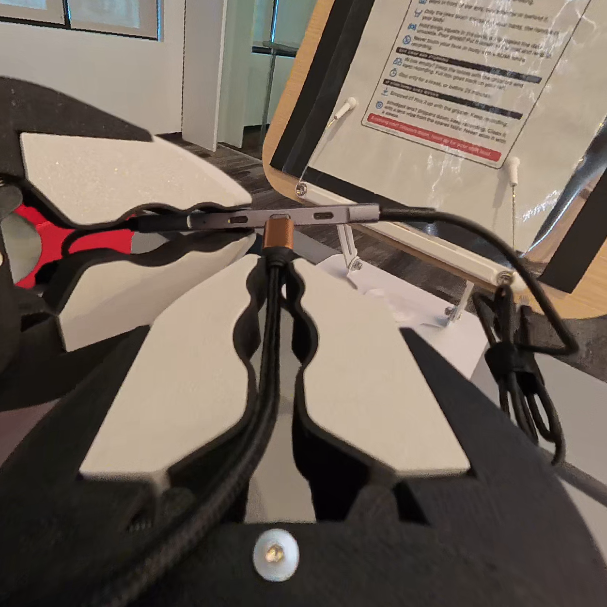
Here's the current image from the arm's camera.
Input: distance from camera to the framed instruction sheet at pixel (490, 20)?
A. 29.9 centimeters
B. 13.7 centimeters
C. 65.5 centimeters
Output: A.
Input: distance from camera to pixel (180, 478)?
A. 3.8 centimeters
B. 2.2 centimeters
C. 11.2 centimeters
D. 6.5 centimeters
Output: D.
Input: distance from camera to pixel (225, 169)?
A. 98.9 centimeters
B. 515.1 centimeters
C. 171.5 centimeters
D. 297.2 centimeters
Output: D.
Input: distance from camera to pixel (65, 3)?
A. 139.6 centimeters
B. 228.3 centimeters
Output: B.
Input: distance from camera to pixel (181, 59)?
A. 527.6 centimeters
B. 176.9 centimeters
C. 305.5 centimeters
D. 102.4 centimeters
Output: C.
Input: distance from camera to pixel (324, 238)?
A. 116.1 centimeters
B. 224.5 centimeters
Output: B.
